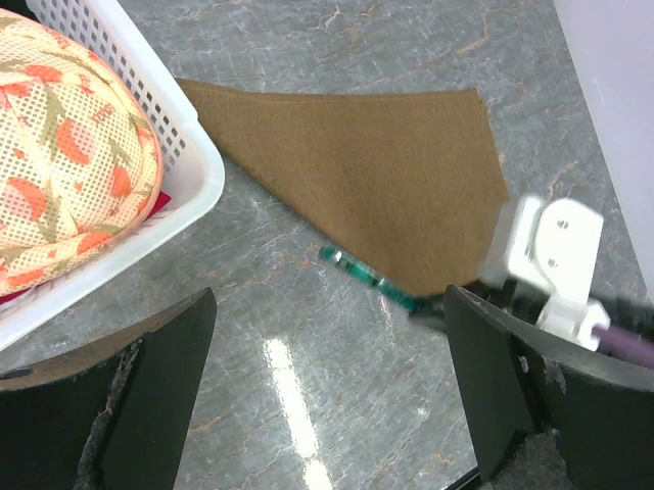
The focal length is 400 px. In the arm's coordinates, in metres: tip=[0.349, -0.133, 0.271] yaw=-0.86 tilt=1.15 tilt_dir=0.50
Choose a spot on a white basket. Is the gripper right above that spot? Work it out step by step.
White basket: at (98, 25)
Going straight down, the gripper lands at: (216, 321)
Error right in the picture ≈ -0.114 m
Error up in the picture ≈ 0.208 m
Picture right, in the arm's axes = (cos(yaw), sin(yaw)) = (cos(-0.86), sin(-0.86)) = (0.652, -0.758)
Picture up, in the arm's axes = (-sin(yaw), cos(yaw)) = (0.758, 0.652)
Move = error right × picture right + error up × picture up = -0.114 × (0.652, -0.758) + 0.208 × (0.758, 0.652) = (0.083, 0.222) m
New position = tip + move = (0.349, -0.133) + (0.083, 0.222) = (0.432, 0.089) m
Distance to move = √(0.083² + 0.222²) = 0.237 m
Lined up (within 0.02 m)? 0.237 ≥ 0.02, so no
